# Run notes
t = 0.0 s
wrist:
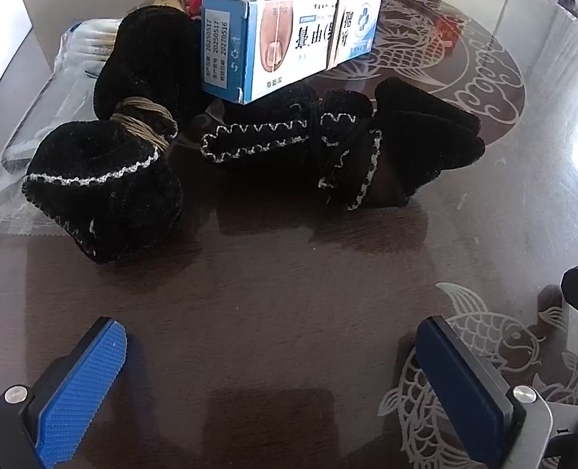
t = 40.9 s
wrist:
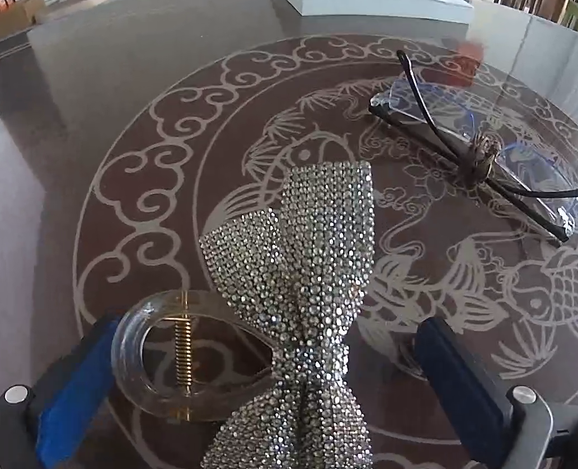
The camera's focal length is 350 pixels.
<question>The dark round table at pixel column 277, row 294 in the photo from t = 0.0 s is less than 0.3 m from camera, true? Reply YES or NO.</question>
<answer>YES.</answer>
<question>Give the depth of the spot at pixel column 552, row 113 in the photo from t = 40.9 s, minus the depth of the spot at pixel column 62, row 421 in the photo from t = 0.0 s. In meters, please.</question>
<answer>0.148 m.</answer>
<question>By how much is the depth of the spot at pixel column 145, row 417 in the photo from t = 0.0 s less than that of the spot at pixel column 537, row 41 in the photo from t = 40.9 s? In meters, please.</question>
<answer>0.205 m.</answer>
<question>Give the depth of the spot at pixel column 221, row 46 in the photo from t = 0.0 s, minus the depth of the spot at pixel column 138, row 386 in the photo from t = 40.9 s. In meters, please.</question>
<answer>0.024 m.</answer>
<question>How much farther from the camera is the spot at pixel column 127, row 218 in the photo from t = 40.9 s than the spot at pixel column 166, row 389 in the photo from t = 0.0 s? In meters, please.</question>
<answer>0.021 m.</answer>
